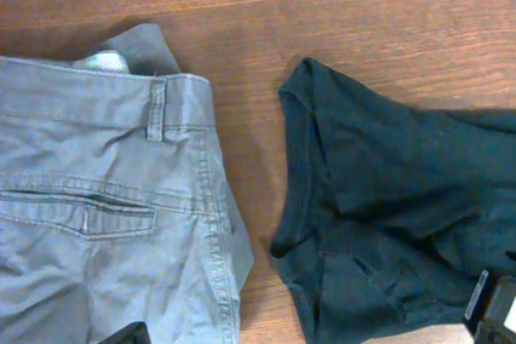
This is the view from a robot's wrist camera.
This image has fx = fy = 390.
Please say whether the grey trousers @ 87,234 appears left or right of the black cloth @ 431,190 in the photo.
left
Is the gripper's fingertip position past the grey trousers @ 87,234 after moving 40 cm forward? (yes/no)
yes
